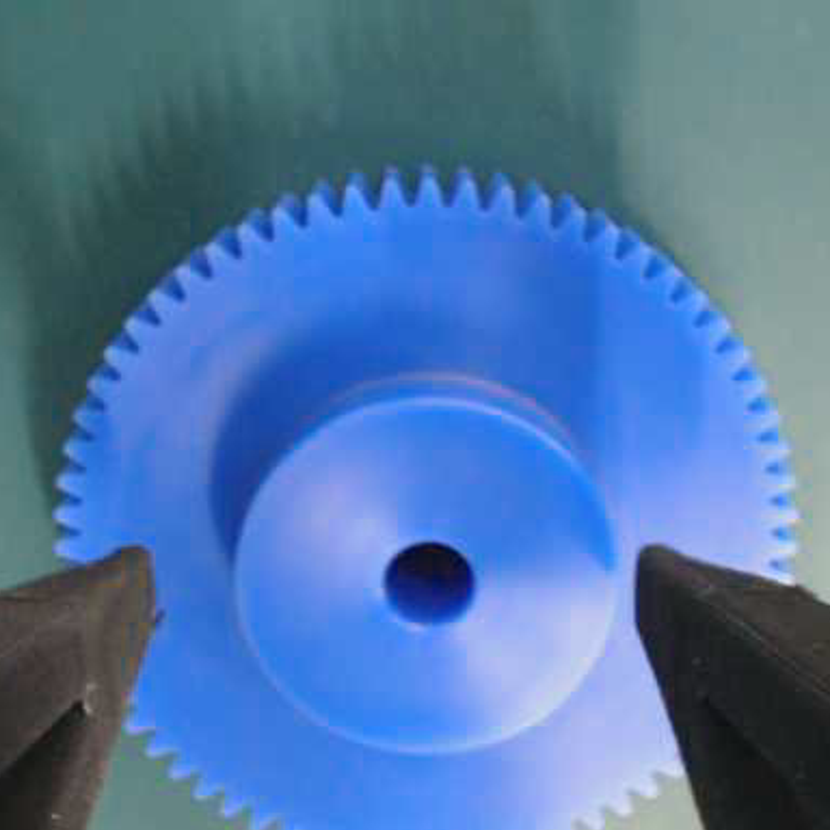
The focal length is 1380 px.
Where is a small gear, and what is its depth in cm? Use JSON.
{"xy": [426, 509], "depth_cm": 17.8}
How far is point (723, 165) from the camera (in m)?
0.188
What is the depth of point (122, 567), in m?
0.154
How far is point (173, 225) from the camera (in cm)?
18.9
